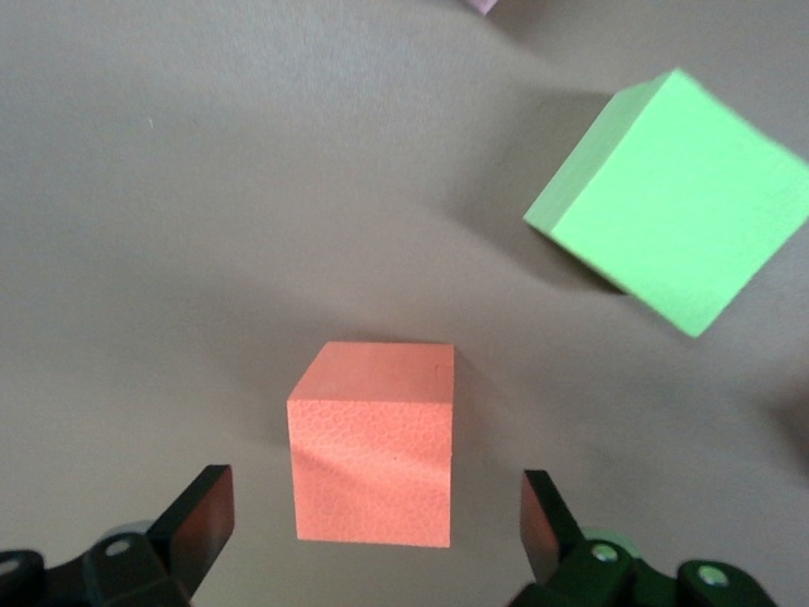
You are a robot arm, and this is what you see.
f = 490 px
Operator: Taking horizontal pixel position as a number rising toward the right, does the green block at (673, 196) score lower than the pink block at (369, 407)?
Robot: no
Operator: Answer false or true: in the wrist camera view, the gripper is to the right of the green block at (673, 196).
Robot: false
